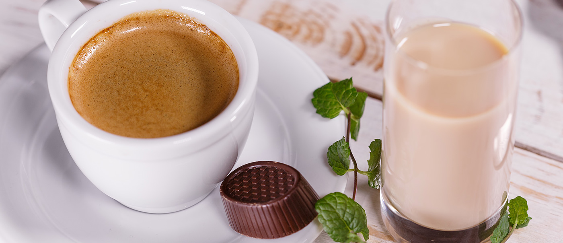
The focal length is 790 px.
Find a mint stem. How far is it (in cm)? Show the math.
Pixel: (352, 155)
Endpoints: (348, 112), (355, 199)
Size in pixels = sqrt((355 - 348)**2 + (199 - 112)**2) = 87 px
True size ~ 3.4 cm
Depth = focal length * true size / size in pixels = 790 * 3.4 / 87 = 30.9 cm
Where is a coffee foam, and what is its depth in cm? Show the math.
Pixel: (153, 75)
Endpoints: (68, 85), (236, 65)
Size in pixels = sqrt((236 - 68)**2 + (85 - 65)**2) = 169 px
True size ~ 6.1 cm
Depth = focal length * true size / size in pixels = 790 * 6.1 / 169 = 28.5 cm
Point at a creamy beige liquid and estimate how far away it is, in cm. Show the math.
Pixel: (447, 126)
Endpoints: (444, 229), (453, 22)
Size in pixels = sqrt((453 - 444)**2 + (229 - 22)**2) = 207 px
True size ~ 6.6 cm
Depth = focal length * true size / size in pixels = 790 * 6.6 / 207 = 25.2 cm
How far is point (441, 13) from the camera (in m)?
0.269
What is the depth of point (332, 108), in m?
0.302
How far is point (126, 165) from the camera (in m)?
0.256
